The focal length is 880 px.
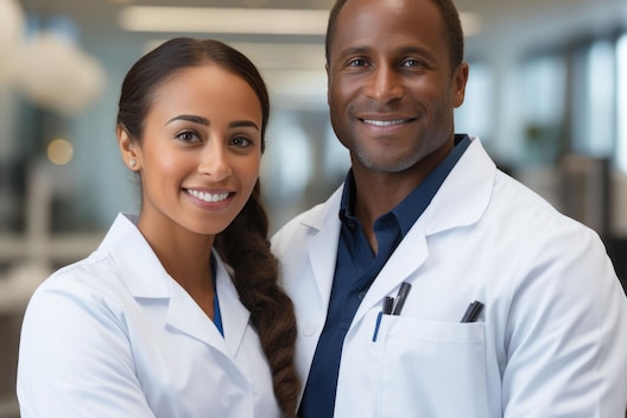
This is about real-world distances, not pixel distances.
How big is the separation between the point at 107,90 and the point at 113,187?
1.08 metres

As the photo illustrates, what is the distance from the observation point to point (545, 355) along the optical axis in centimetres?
145

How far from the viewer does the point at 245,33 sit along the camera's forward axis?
952cm

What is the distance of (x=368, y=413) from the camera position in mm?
1570

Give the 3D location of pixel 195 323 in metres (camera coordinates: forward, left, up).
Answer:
(1.61, 0.22, -0.21)

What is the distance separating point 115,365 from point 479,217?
0.70m

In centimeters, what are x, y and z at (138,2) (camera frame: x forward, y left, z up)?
(891, 178, 210)

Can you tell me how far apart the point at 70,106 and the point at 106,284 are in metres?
5.93

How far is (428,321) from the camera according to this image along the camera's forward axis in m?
1.55

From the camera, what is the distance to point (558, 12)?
9445 mm

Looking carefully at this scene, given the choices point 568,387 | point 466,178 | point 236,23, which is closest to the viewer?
point 568,387

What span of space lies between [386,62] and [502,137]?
865 centimetres

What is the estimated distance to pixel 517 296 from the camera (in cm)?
150

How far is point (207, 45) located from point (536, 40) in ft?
28.8

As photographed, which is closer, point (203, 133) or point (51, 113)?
point (203, 133)

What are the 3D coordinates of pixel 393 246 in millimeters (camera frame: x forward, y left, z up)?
(1733, -158, -74)

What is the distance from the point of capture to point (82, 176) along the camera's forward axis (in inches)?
384

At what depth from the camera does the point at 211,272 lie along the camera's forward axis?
1.85 meters

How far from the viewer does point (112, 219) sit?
9.88 m

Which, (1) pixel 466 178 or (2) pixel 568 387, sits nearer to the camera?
(2) pixel 568 387

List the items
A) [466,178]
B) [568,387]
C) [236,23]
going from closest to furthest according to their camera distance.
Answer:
1. [568,387]
2. [466,178]
3. [236,23]

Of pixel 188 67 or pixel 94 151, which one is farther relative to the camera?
pixel 94 151

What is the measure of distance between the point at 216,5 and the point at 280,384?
7723 mm
